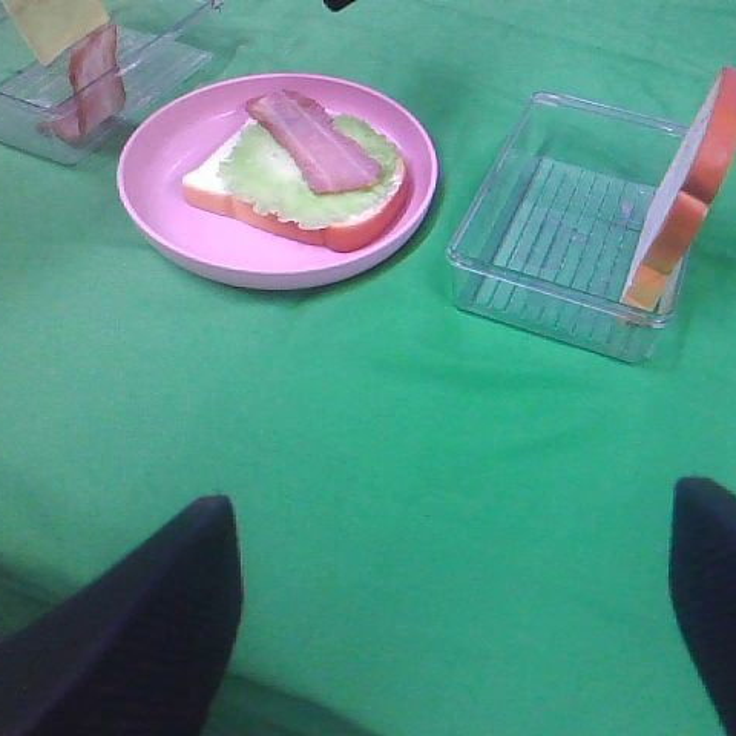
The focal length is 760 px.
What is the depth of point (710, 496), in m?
0.109
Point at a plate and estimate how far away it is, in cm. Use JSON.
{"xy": [221, 249], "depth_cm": 48.9}
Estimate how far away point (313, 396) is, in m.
0.422
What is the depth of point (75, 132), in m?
0.551
